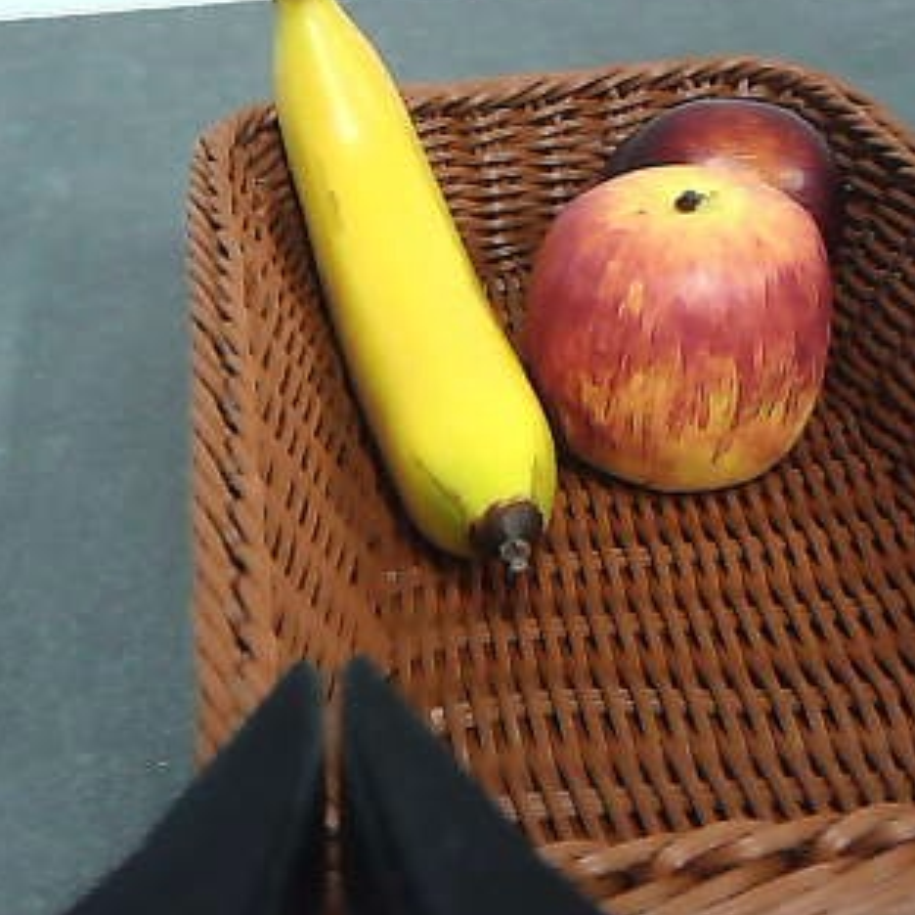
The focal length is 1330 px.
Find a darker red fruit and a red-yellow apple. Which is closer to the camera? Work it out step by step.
Darker red fruit: pixel (728, 133), depth ≈ 34.5 cm
Red-yellow apple: pixel (681, 326), depth ≈ 28.9 cm
Comparison: 28.9 < 34.5
Answer: red-yellow apple
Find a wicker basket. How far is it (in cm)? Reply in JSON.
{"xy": [898, 851], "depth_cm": 18.0}
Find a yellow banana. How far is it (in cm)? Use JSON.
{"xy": [397, 280], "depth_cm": 32.3}
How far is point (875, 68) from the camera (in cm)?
57.4
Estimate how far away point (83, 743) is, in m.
0.280
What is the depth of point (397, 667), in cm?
28.1
